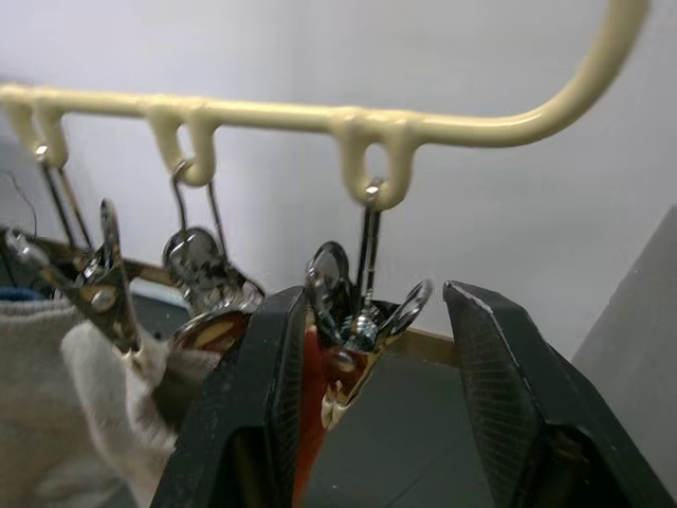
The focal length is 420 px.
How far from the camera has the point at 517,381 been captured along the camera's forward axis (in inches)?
2.64

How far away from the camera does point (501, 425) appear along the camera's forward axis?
0.072 m

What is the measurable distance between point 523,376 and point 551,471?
0.015m

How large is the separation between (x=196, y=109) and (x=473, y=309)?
116 millimetres

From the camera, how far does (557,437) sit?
2.39 inches

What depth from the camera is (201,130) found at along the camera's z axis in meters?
0.149

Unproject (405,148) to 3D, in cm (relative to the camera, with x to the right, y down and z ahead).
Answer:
(2.0, -3.2, 12.7)

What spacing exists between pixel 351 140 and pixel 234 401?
0.090m

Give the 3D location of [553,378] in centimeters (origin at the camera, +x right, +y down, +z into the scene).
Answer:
(3.4, 2.0, 6.5)

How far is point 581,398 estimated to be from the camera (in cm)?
6.2

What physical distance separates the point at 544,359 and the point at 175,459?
6.0 cm

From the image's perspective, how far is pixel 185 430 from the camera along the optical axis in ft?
0.201

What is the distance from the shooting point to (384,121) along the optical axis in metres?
0.124

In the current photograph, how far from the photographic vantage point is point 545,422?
60 millimetres

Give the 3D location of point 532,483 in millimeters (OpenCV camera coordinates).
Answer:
(31, 37, 66)

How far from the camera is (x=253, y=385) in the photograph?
6.6cm
